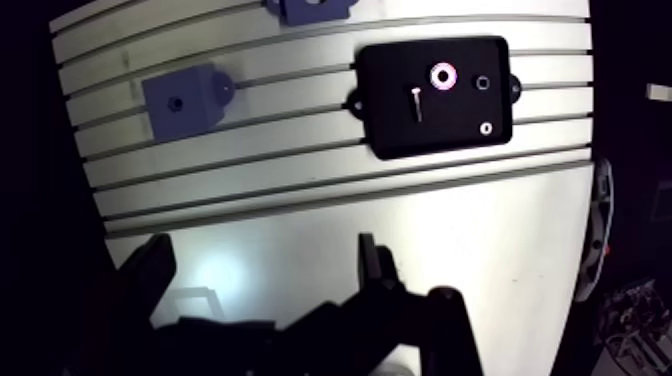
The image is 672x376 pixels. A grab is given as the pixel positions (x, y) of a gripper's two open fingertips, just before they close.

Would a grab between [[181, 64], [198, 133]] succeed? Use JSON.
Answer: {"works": true}

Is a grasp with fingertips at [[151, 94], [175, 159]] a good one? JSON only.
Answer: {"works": false, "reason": "finger_hits_object"}

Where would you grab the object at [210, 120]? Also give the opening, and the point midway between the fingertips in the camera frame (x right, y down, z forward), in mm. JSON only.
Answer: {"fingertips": [[185, 63], [199, 134]], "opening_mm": 90, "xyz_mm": [-169, -120, 431]}

